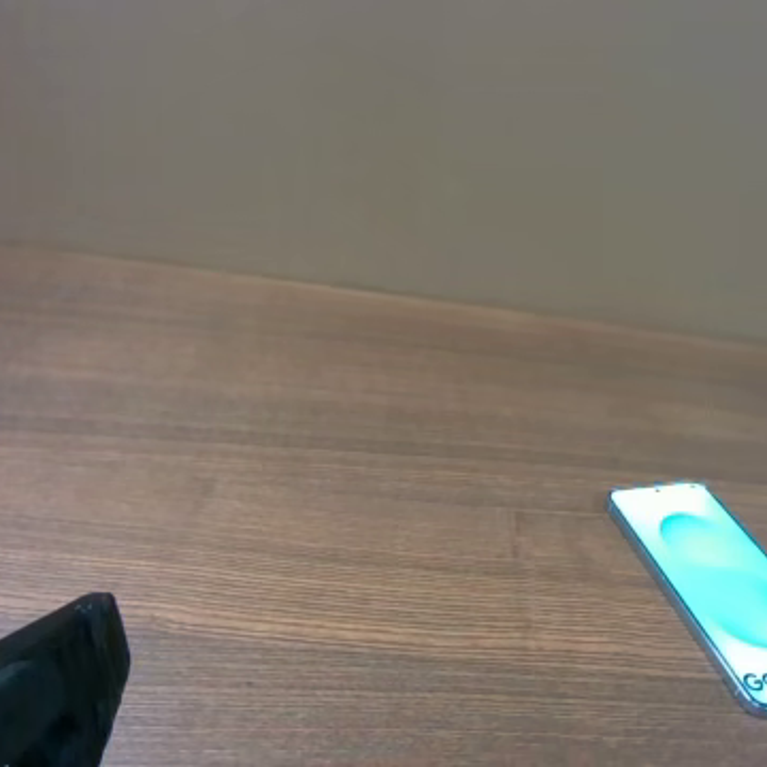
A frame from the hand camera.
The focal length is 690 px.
The Euclidean distance from the gripper fingertips to the phone at pixel (710, 586) is 29.1 cm.
